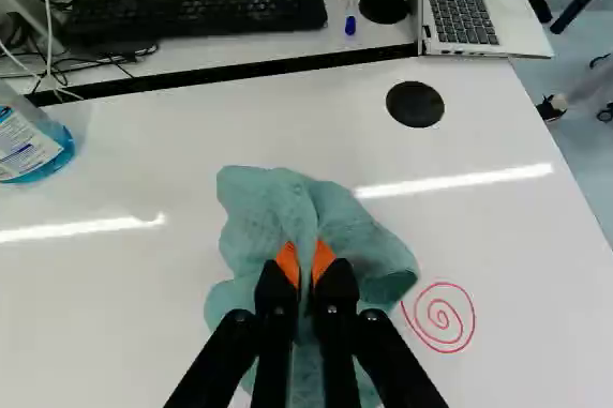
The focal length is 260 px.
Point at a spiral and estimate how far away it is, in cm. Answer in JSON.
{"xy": [442, 314], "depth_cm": 29.2}
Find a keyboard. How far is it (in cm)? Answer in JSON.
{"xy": [196, 9], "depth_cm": 42.5}
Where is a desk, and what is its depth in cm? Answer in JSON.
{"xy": [260, 47], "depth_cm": 43.3}
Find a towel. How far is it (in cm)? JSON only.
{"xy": [300, 209], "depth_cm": 16.8}
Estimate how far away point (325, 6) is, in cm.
46.6
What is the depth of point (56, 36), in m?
0.395
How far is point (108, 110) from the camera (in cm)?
39.4
